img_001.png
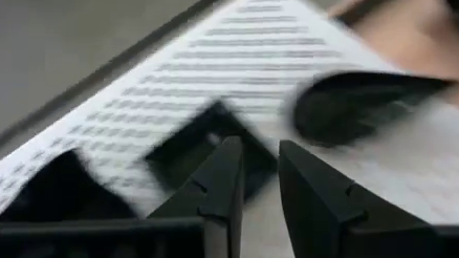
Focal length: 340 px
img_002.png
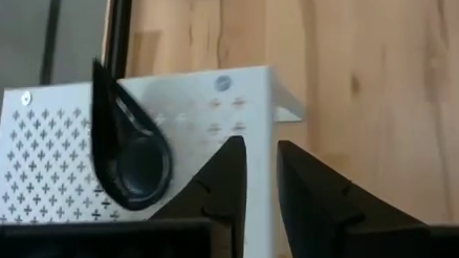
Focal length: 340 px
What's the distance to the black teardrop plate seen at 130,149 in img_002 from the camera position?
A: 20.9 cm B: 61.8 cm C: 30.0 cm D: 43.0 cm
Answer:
A
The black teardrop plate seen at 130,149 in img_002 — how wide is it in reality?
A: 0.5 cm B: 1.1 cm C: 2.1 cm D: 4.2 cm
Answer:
D
